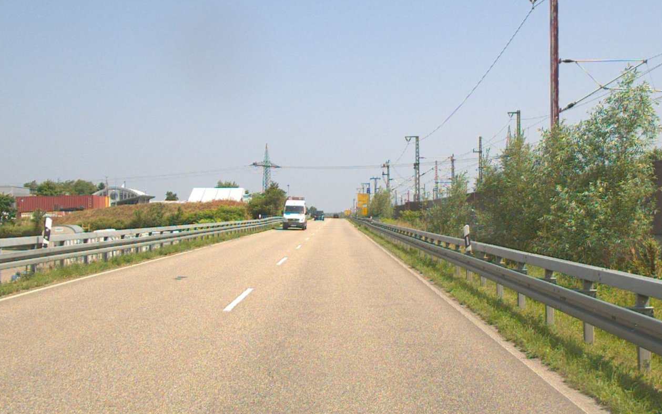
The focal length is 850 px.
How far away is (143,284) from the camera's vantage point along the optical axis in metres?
17.4

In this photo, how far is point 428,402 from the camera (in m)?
6.88

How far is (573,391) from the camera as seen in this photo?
290 inches

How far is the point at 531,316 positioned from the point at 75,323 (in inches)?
250

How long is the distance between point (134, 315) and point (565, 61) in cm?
3091

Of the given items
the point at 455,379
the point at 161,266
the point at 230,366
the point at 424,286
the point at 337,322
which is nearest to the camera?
the point at 455,379

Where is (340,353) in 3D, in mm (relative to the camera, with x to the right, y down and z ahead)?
(112, 1541, 9330)

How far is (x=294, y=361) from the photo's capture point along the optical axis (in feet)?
28.7

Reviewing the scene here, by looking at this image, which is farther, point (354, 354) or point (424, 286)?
point (424, 286)

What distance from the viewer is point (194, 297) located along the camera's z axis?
15.3 meters

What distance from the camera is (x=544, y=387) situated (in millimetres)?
7551

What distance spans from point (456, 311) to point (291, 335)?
3.85 metres

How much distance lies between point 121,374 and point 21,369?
103cm

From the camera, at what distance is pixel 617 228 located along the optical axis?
19.9 metres

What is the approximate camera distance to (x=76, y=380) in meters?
7.64

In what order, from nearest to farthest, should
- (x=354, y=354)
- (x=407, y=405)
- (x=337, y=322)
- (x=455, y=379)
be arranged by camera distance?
1. (x=407, y=405)
2. (x=455, y=379)
3. (x=354, y=354)
4. (x=337, y=322)

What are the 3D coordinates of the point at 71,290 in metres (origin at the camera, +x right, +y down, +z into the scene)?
(-4.91, 1.50, 16.19)

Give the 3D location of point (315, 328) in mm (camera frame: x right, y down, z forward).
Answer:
(-208, 1536, 11273)

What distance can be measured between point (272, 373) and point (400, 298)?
7625 mm

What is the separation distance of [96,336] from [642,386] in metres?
6.29

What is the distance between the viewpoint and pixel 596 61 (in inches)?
1532

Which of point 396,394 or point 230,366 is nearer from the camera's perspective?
point 396,394

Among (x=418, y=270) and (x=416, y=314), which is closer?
(x=416, y=314)
